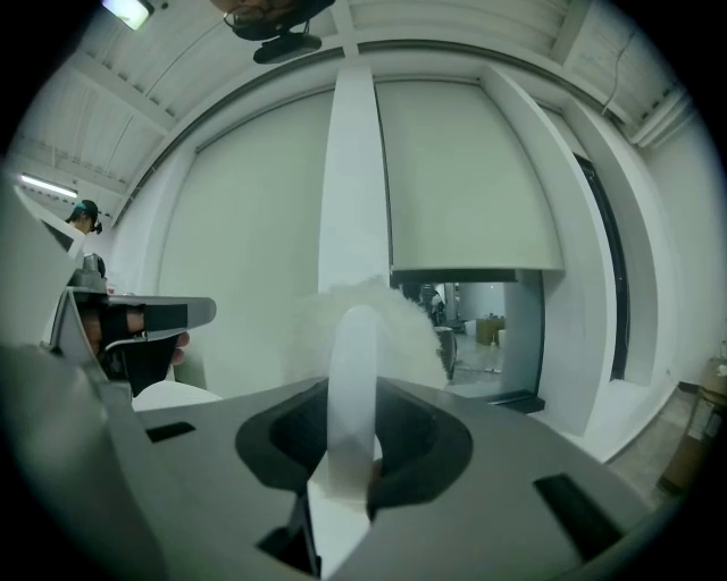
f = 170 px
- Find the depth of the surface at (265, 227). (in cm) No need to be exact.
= 70
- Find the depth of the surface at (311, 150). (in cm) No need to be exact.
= 72
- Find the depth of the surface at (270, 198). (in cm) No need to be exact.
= 72
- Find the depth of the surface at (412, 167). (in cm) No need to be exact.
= 65
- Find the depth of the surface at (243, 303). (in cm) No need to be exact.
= 66
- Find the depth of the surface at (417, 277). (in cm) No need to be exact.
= 65
